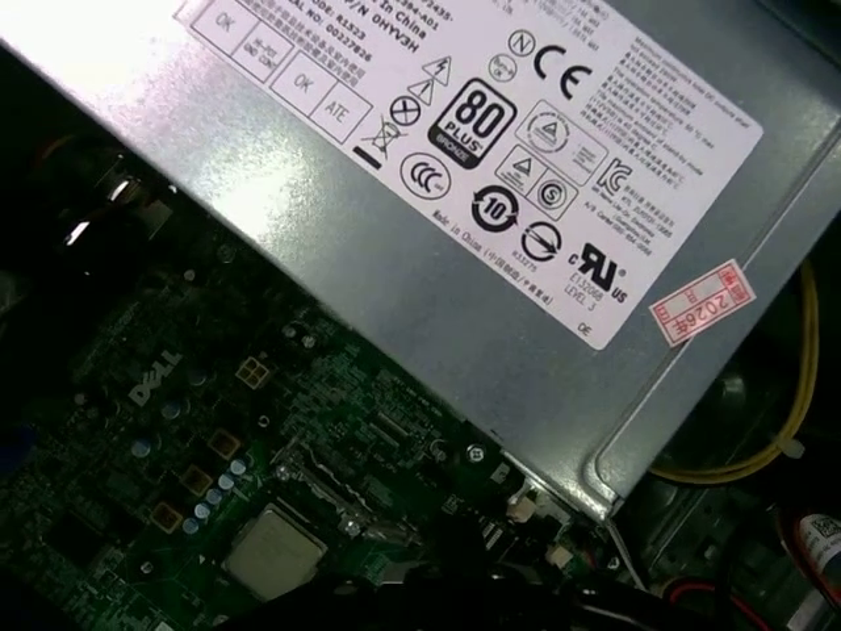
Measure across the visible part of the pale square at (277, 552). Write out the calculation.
True span ≈ 3.1 cm
Opposite edges: (249, 589), (296, 529)
Span in pixels = √((296 - 249)² + (589 - 529)²) = 76 px
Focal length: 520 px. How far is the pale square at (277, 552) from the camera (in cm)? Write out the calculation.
Depth = focal length · true span / span in pixels = 520 · 3.1 / 76 = 21.2 cm
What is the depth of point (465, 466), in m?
0.218
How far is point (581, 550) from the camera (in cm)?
21.5
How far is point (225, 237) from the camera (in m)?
0.217
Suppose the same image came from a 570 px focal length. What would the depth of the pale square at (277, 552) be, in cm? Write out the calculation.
Depth = focal length · true span / span in pixels = 570 · 3.1 / 76 = 23.2 cm
